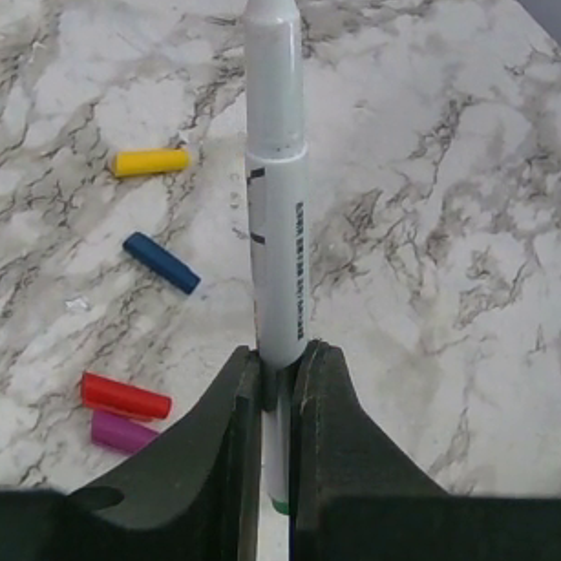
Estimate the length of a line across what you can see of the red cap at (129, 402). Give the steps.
Physical span ~ 4.0 cm
Edge pixels: (81, 388), (166, 414)
Span in pixels = sqrt((166 - 81)**2 + (414 - 388)**2) = 89 px
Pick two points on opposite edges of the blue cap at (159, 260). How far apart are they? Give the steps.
Physical span ~ 4.1 cm
Edge pixels: (128, 238), (194, 285)
Span in pixels = sqrt((194 - 128)**2 + (285 - 238)**2) = 81 px
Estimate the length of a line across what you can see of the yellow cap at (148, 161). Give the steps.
Physical span ~ 4.3 cm
Edge pixels: (111, 165), (189, 157)
Span in pixels = sqrt((189 - 111)**2 + (165 - 157)**2) = 78 px
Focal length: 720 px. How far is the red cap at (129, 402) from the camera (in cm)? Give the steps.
Depth = focal length * physical span / span in pixels = 720 * 4.0 / 89 = 32.4 cm
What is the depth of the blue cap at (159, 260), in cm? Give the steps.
Depth = focal length * physical span / span in pixels = 720 * 4.1 / 81 = 36.4 cm
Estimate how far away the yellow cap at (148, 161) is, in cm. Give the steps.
Depth = focal length * physical span / span in pixels = 720 * 4.3 / 78 = 39.7 cm
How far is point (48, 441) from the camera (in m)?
0.307
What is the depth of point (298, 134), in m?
0.106
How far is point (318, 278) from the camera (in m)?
0.411
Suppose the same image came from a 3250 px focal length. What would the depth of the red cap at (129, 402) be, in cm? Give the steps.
Depth = focal length * physical span / span in pixels = 3250 * 4.0 / 89 = 146.1 cm
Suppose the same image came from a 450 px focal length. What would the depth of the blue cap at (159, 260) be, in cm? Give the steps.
Depth = focal length * physical span / span in pixels = 450 * 4.1 / 81 = 22.8 cm
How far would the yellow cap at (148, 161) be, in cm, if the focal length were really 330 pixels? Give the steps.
Depth = focal length * physical span / span in pixels = 330 * 4.3 / 78 = 18.2 cm
